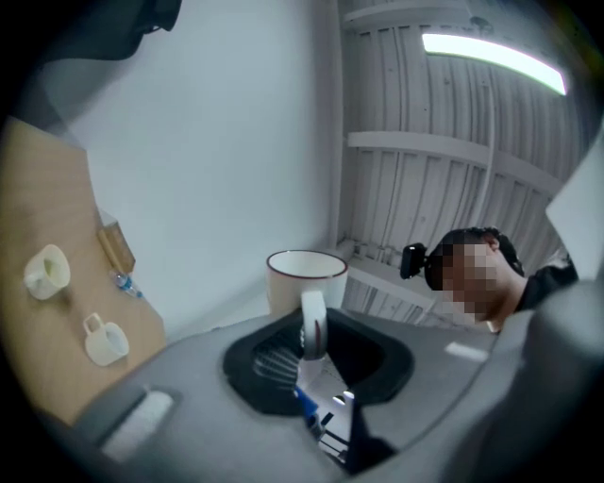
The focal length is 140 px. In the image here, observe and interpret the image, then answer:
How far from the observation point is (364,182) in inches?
62.34

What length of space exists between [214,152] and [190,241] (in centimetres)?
54.0

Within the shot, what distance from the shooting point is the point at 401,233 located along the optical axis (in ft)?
5.006

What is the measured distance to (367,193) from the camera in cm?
161.9

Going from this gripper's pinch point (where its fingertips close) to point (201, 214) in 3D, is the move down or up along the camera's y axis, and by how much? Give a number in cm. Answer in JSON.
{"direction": "up", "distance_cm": 20.3}

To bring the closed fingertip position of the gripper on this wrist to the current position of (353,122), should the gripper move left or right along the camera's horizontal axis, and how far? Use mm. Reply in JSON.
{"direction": "right", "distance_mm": 475}

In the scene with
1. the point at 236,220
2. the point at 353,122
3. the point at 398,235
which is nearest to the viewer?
the point at 236,220

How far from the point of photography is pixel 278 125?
85.2 cm

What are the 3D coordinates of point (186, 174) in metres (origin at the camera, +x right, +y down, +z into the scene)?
(-0.646, -0.348, 0.584)

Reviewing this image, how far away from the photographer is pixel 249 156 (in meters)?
0.804

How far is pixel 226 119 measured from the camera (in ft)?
2.006

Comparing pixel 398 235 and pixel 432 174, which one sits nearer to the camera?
pixel 432 174

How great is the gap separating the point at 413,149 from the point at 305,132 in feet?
3.096

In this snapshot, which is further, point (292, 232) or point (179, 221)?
point (292, 232)

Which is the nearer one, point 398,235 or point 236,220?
point 236,220

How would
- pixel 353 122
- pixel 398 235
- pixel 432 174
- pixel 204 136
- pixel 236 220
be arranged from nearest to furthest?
1. pixel 204 136
2. pixel 236 220
3. pixel 432 174
4. pixel 353 122
5. pixel 398 235

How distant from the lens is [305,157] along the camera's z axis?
112.0cm

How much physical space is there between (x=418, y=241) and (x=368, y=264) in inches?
28.36

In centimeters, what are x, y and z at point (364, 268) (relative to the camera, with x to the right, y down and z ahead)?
(77.1, 38.3, 182.6)

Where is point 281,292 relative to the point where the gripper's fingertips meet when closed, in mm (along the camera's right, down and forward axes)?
(-30, -9, 3)

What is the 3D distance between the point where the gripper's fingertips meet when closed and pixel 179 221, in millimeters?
899

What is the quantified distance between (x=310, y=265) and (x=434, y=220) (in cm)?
174.9

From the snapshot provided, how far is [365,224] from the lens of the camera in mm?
1800

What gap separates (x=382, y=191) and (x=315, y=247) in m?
1.025

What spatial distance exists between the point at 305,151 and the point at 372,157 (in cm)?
82.8

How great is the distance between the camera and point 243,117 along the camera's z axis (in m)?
0.667

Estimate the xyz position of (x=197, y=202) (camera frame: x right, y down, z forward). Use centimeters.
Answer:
(-62.3, -21.5, 67.7)
